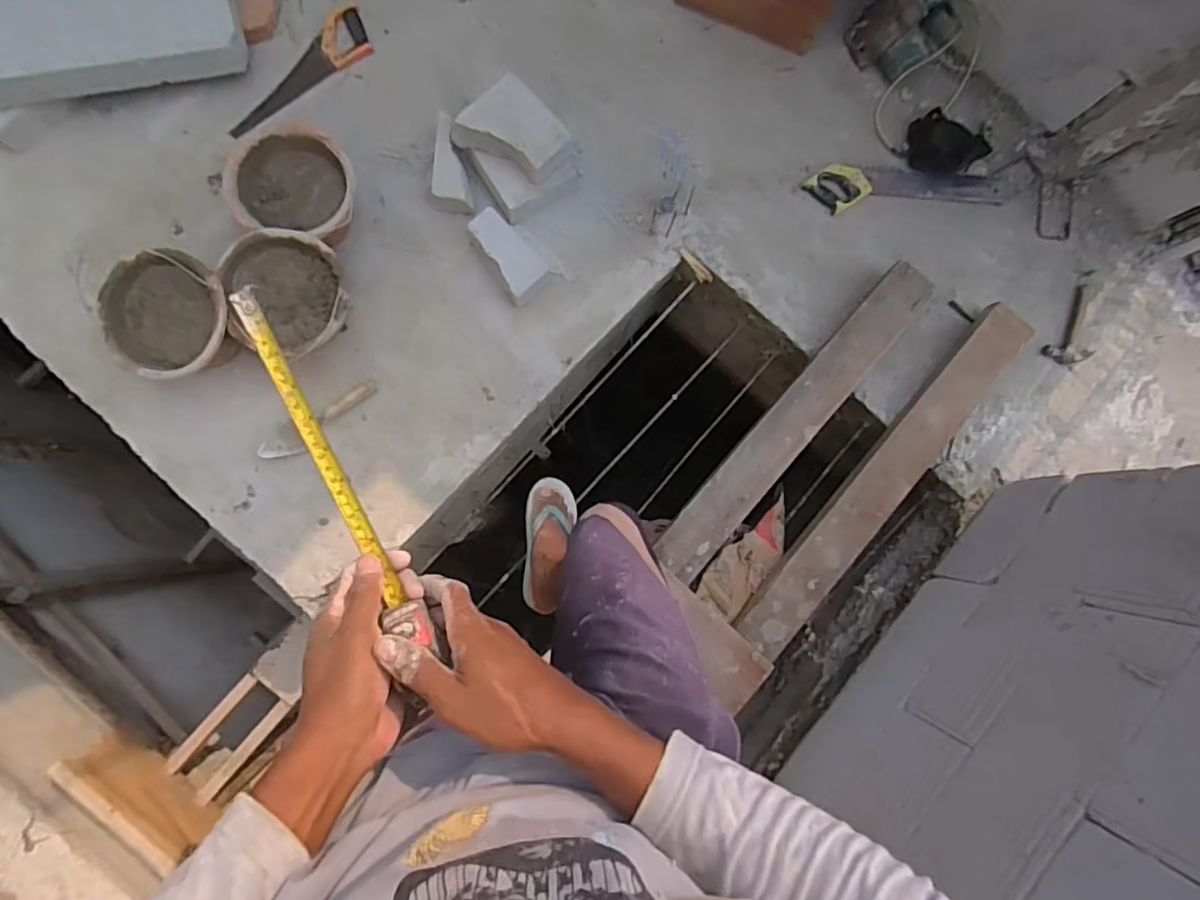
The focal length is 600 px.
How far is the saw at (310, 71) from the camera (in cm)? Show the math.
Endpoints: (229, 132), (371, 42)
Real size ~ 39.5 cm
Size in the image = sqrt((371 - 229)**2 + (132 - 42)**2) = 168 px
Depth = focal length * real size / size in the image = 600 * 39.5 / 168 = 141.1 cm
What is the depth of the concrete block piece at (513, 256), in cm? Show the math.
Endpoints: (477, 214), (536, 292)
Real size ~ 22.3 cm
Size in the image = sqrt((536 - 477)**2 + (292 - 214)**2) = 98 px
Depth = focal length * real size / size in the image = 600 * 22.3 / 98 = 136.5 cm
